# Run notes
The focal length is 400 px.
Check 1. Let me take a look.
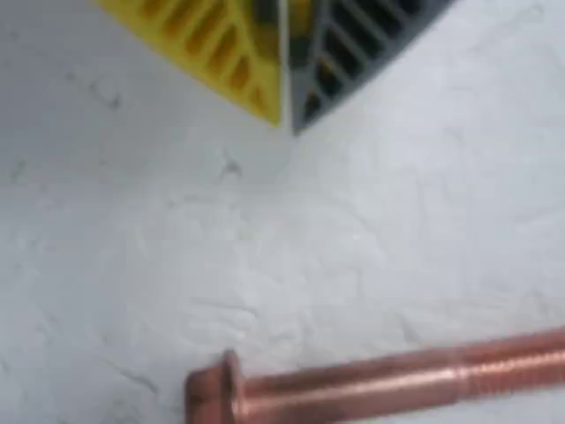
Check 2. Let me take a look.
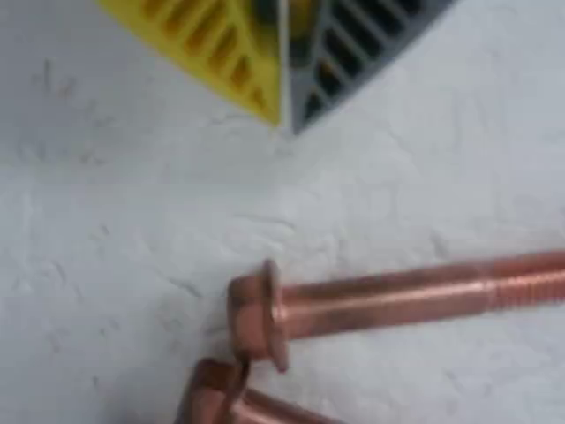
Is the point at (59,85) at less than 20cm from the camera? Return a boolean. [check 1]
true
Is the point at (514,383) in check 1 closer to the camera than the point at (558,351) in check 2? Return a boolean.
true
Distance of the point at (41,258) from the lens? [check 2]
approx. 14.6cm
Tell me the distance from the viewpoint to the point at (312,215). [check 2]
approx. 14.5cm
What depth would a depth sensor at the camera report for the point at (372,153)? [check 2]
approx. 14.8cm
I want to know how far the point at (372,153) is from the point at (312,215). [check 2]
approx. 3.2cm
